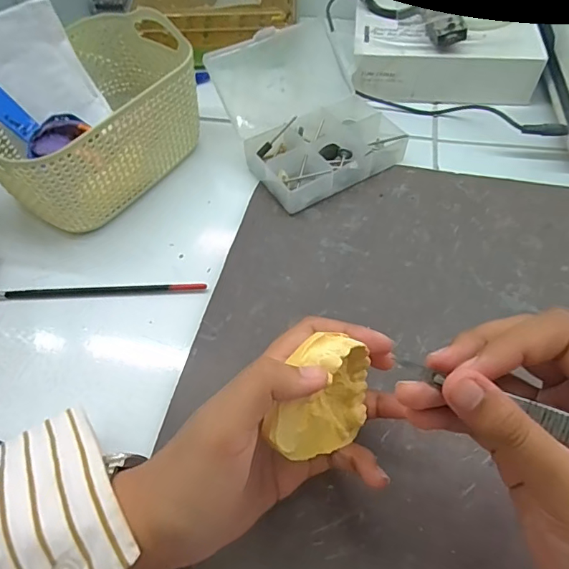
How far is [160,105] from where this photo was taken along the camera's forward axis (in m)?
0.339

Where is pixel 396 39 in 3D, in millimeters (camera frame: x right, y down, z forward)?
(100, -218, 414)

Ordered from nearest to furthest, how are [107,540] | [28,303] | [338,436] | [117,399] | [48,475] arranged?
[107,540] < [48,475] < [338,436] < [117,399] < [28,303]

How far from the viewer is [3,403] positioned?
0.288 meters

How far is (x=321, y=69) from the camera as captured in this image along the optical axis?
401mm

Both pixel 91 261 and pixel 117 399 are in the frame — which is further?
pixel 91 261

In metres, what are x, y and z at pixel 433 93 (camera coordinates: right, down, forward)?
(0.137, -0.176, 0.428)

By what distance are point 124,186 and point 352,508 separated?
0.269 metres

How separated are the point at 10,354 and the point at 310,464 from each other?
210mm

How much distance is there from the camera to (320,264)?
335mm

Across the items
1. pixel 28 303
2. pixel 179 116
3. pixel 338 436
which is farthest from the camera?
pixel 179 116

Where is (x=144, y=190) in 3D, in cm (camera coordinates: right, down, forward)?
(-11.2, -7.5, 37.2)

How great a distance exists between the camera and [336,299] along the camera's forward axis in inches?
12.55

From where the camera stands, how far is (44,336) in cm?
30.9

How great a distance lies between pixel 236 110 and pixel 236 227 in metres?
0.099

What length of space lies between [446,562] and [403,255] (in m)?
0.192

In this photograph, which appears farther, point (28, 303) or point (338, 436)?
point (28, 303)

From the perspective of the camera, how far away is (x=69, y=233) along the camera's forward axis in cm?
35.5

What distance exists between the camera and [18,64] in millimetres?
342

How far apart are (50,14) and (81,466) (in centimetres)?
32.3

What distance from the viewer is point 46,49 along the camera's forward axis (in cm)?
35.0

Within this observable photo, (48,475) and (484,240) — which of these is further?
(484,240)

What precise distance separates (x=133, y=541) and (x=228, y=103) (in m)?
0.310
